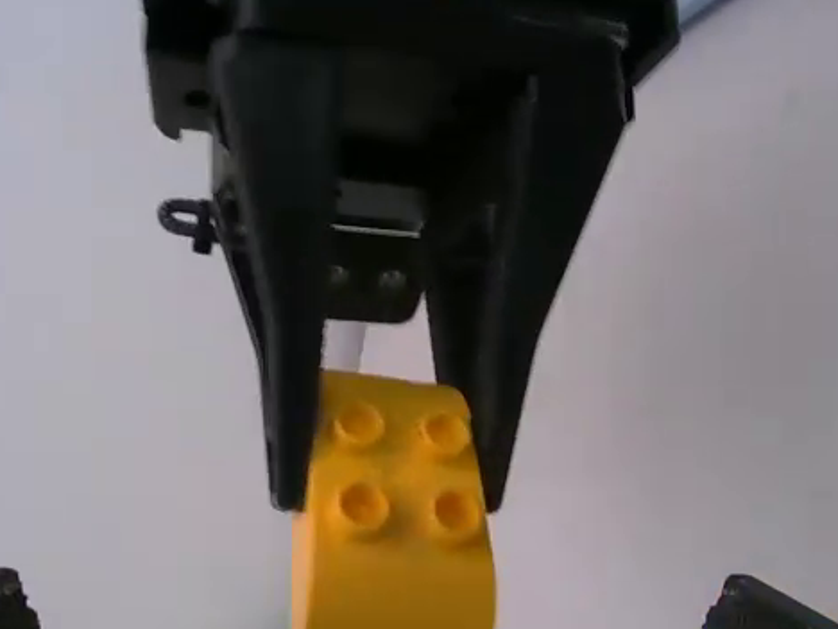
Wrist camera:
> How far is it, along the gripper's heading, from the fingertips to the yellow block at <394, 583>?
Still 1.0 cm.
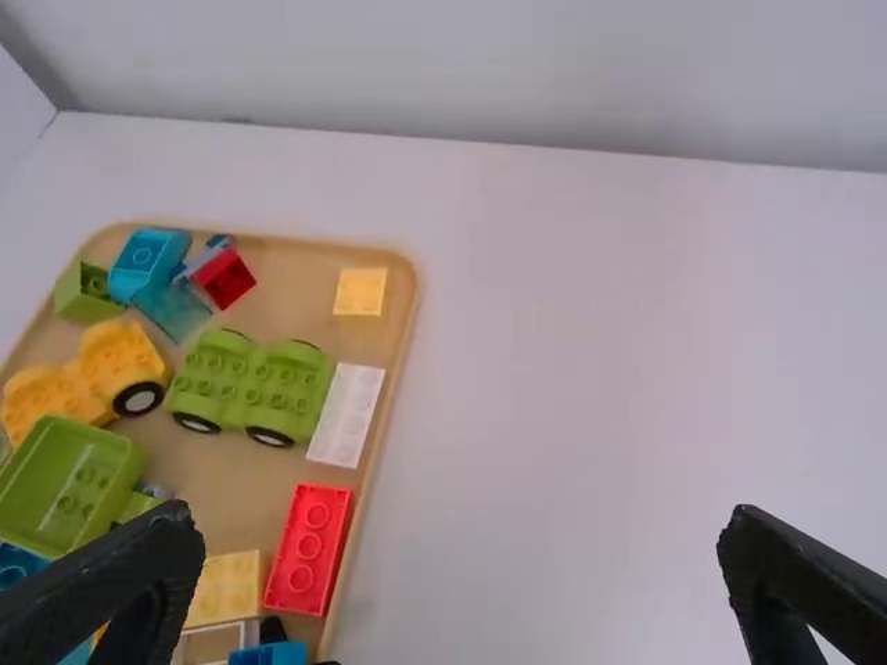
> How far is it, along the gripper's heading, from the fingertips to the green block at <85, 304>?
Still 27.2 cm.
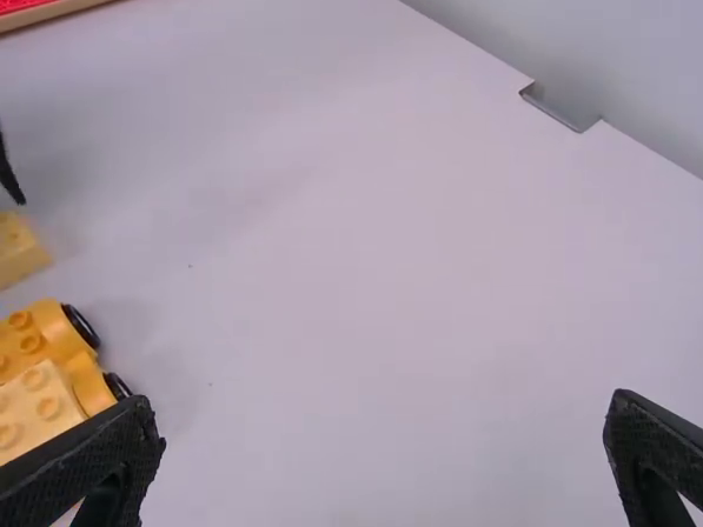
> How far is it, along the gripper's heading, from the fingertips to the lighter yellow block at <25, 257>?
Still 15.6 cm.
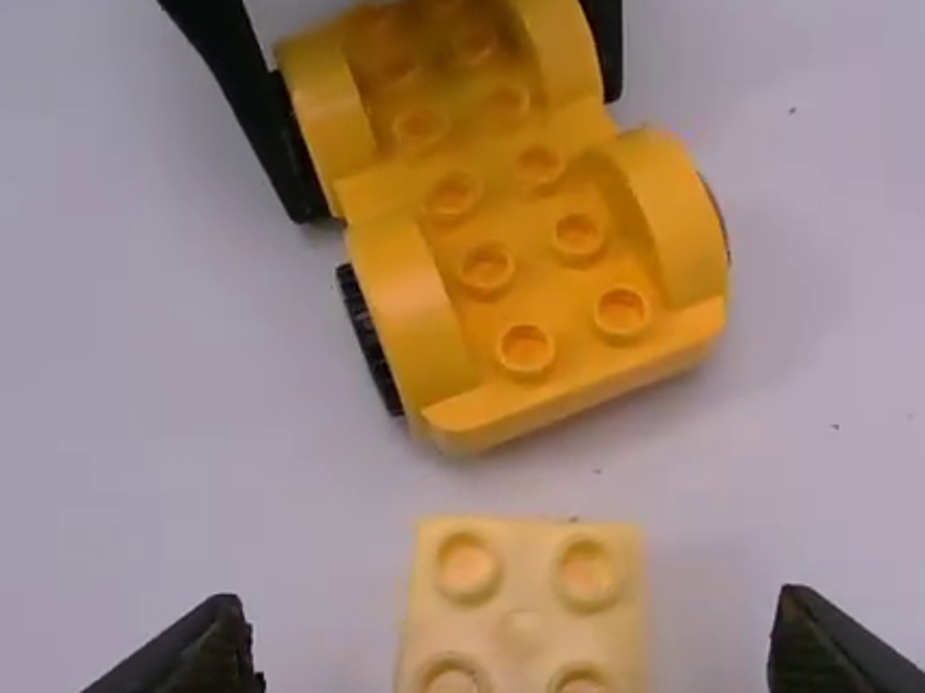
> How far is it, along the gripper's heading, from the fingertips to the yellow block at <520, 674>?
Still 0.7 cm.
